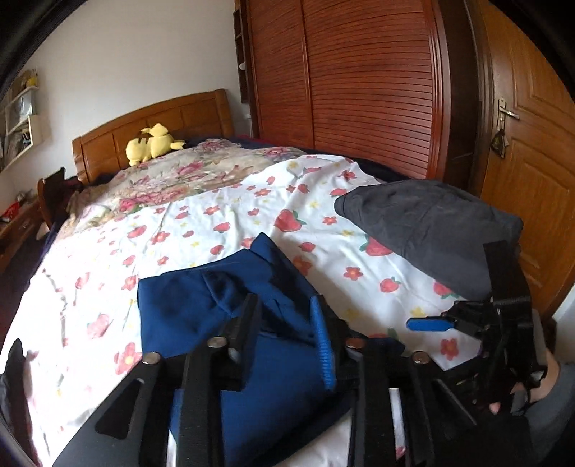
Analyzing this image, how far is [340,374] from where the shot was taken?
2.49 inches

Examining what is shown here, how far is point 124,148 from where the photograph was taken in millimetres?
1375

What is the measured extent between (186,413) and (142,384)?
0.023m

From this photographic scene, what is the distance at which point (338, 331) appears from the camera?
0.284ft

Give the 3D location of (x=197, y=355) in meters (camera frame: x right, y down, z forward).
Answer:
(-0.030, 0.039, 0.067)

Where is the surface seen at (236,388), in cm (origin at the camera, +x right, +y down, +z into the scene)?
(-1.6, 5.0, 6.4)

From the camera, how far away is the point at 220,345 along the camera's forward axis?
0.242 ft

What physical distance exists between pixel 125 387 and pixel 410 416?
0.090 metres

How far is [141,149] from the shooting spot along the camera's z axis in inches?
53.78

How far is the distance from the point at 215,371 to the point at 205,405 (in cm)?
1.8

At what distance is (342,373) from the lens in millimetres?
64

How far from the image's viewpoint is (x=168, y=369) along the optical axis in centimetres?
6.4

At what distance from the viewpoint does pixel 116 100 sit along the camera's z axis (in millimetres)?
1106

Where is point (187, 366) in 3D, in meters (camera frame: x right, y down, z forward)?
(-0.032, 0.041, 0.062)

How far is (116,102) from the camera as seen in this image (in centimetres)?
111.7
